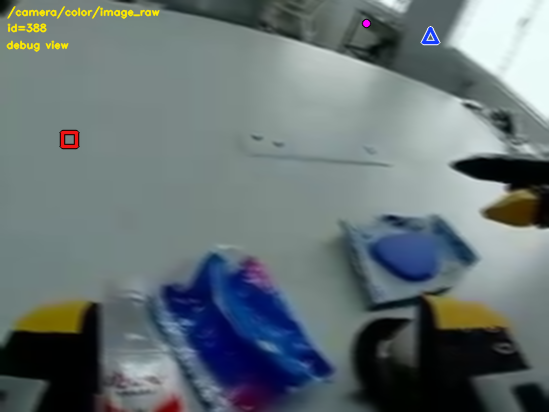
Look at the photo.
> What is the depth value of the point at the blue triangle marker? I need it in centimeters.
Approximately 257.1 cm
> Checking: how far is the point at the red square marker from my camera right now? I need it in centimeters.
Approximately 33.6 cm
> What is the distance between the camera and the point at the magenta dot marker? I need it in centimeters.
Approximately 281.7 cm
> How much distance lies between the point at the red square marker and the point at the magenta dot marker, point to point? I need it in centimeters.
Approximately 315.8 cm
